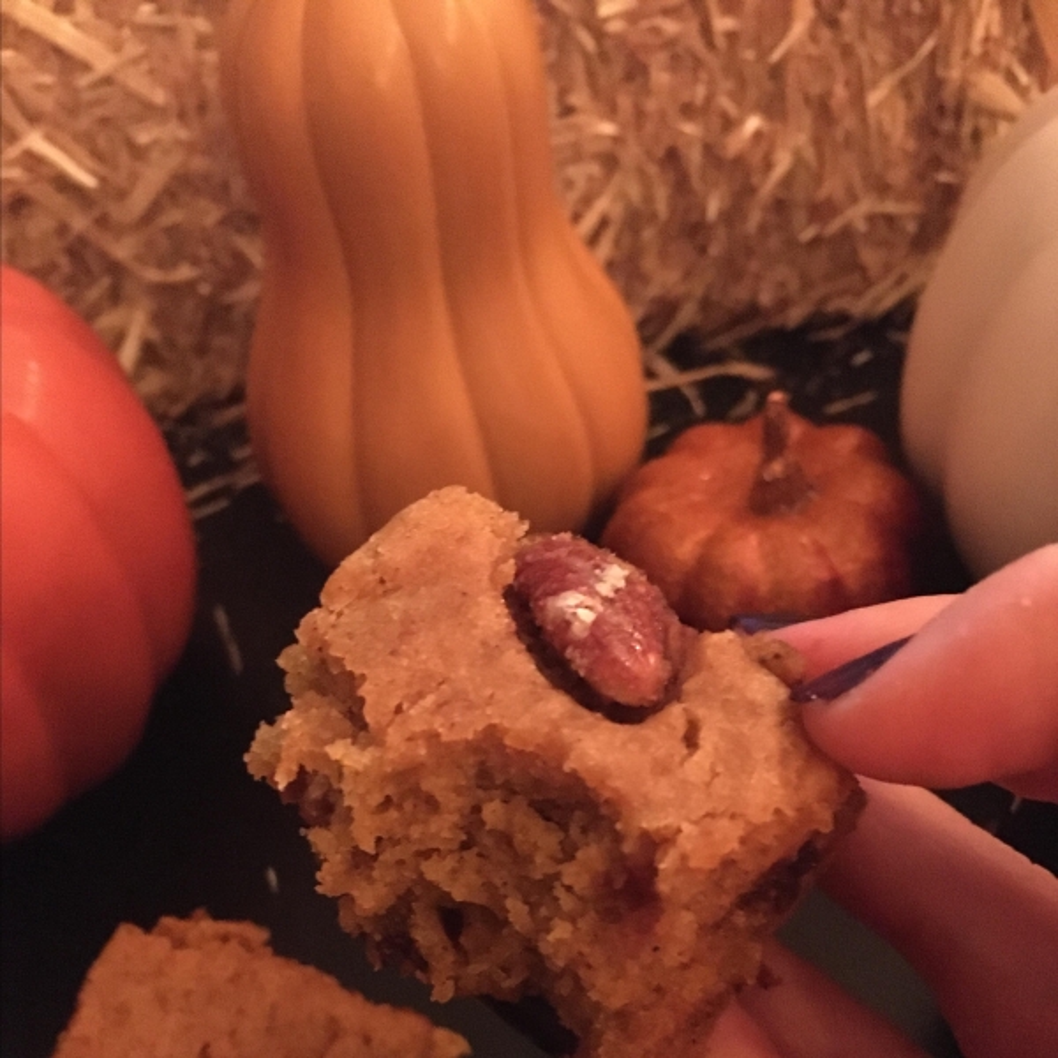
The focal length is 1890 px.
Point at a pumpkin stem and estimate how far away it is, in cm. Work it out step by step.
Location: (778, 464)
Edge pixels: (776, 392), (780, 514)
Size in pixels = sqrt((780 - 776)**2 + (514 - 392)**2) = 122 px
Actual size ~ 2.8 cm
Depth = focal length * actual size / size in pixels = 1890 * 2.8 / 122 = 43.4 cm
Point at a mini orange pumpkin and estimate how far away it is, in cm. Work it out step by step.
Location: (769, 521)
Edge pixels: (607, 524), (921, 517)
Size in pixels = sqrt((921 - 607)**2 + (524 - 517)**2) = 314 px
Actual size ~ 7.3 cm
Depth = focal length * actual size / size in pixels = 1890 * 7.3 / 314 = 43.9 cm
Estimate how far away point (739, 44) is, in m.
0.477
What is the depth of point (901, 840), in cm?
37.6
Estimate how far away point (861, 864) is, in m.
0.377
